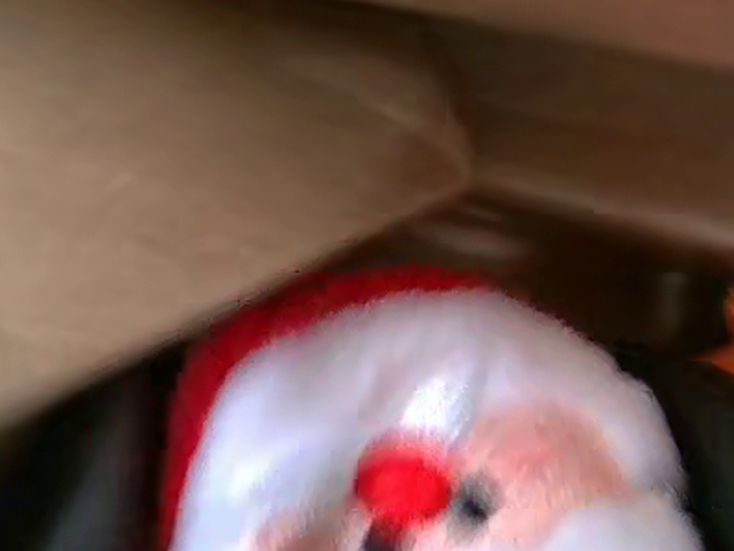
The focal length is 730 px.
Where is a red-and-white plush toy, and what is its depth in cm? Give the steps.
Location: (428, 542)
Opposite edges: (163, 506), (679, 506)
Size in pixels = 679 - 163 = 516 px
Real size ≈ 5.2 cm
Distance = focal length · real size / size in pixels = 730 · 5.2 / 516 = 7.4 cm
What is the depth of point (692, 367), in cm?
9.1
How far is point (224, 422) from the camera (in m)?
0.072
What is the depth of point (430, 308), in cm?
7.8
